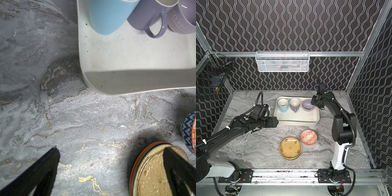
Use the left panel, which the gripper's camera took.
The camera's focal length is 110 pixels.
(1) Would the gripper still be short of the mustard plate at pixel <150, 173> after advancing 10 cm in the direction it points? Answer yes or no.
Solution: no
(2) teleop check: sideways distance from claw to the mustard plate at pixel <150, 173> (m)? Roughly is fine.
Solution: right: 0.08 m
